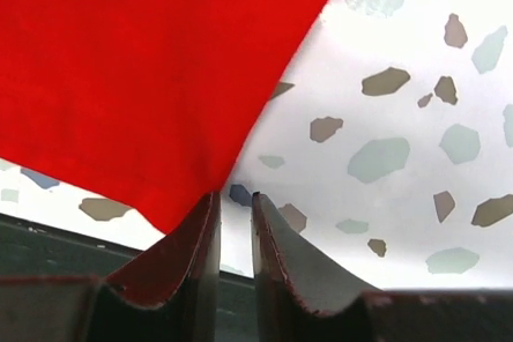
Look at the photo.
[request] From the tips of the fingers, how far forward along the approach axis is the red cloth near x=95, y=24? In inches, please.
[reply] 1.1 in
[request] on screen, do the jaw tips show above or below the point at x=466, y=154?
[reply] below
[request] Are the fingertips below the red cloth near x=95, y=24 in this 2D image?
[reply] yes
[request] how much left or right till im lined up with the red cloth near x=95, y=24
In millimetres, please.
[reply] 39 mm left
